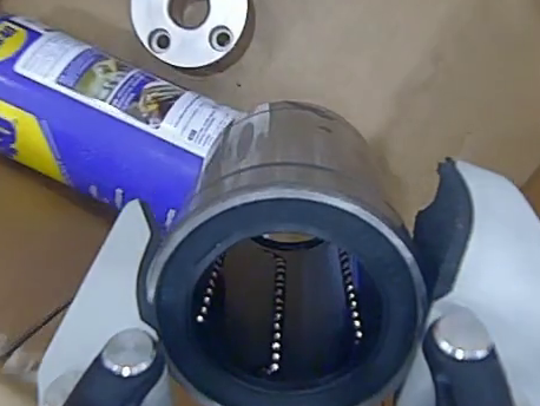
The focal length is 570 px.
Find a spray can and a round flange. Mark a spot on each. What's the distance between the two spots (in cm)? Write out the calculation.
Spray can: at (33, 95), depth ≈ 23.7 cm
Round flange: at (190, 4), depth ≈ 27.3 cm
Difference across the image ≈ 8.0 cm
Depth difference = 27.3 - 23.7 = 3.6 cm
Distance = sqrt(difference across the image^2 + depth difference^2) = sqrt(8.0^2 + 3.6^2) = 8.8 cm
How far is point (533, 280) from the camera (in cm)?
8.9
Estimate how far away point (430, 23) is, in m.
0.27
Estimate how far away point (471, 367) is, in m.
0.08
